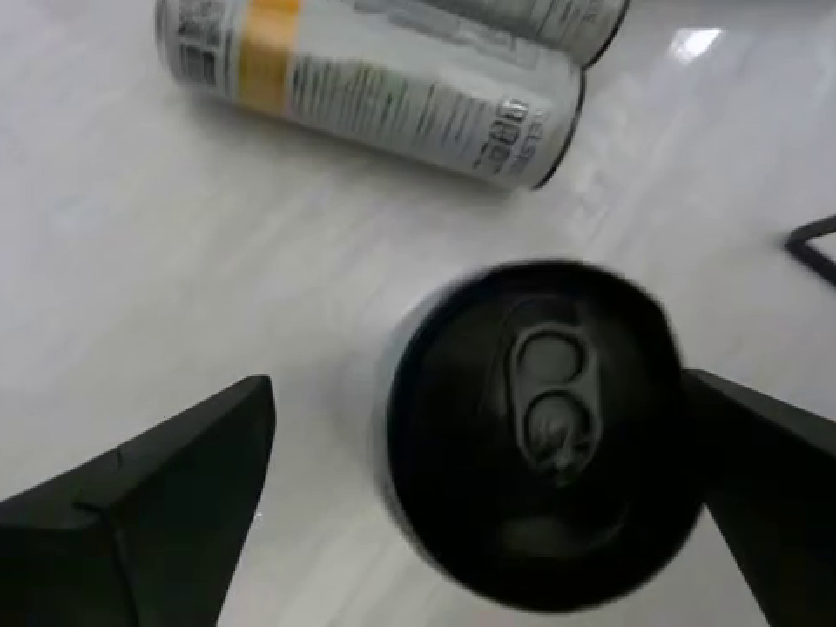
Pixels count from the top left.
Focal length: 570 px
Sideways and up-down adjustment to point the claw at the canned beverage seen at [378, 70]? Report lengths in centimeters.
Left by 2.3 cm, up by 6.6 cm.

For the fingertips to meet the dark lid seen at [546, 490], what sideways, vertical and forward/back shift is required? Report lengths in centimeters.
Right by 1.0 cm, down by 0.1 cm, back by 2.3 cm.

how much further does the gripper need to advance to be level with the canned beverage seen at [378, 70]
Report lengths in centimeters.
About 11.6 cm.

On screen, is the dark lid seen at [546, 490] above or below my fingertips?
Below.

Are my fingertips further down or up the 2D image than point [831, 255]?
Down.

